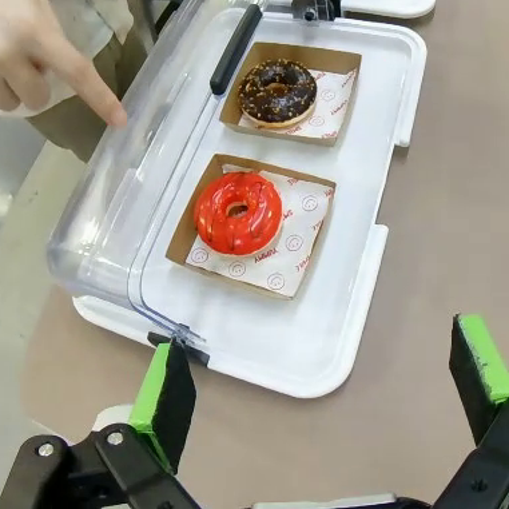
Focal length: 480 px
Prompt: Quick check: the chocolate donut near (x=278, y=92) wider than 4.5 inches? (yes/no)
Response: No

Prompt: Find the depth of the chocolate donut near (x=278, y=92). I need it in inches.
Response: About 21.9 inches

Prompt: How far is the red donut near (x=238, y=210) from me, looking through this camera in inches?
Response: About 20.0 inches

